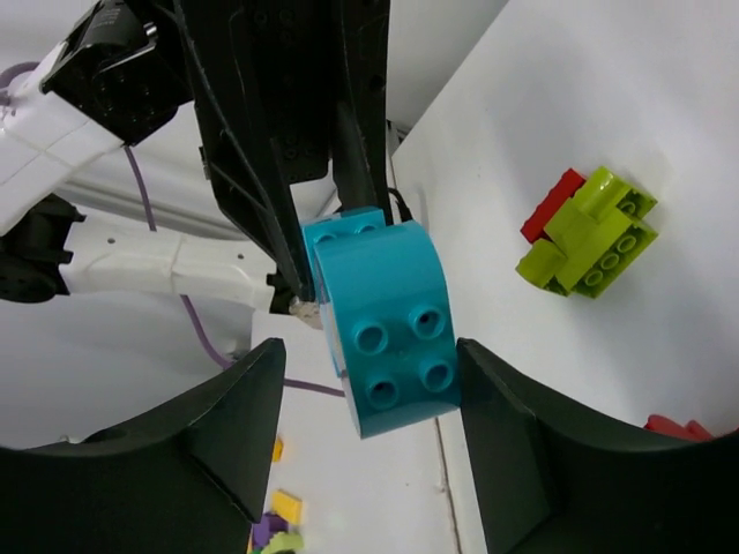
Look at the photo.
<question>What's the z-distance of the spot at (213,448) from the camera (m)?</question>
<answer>approximately 0.082 m</answer>
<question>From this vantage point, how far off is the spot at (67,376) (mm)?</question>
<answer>approximately 1352 mm</answer>
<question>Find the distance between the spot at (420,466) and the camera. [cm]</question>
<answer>approximately 45.8 cm</answer>
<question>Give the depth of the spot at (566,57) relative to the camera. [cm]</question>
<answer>approximately 42.0 cm</answer>
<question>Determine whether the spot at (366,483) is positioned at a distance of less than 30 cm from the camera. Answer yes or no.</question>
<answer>no</answer>
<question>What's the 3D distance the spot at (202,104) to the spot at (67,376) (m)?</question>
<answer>approximately 1.494 m</answer>
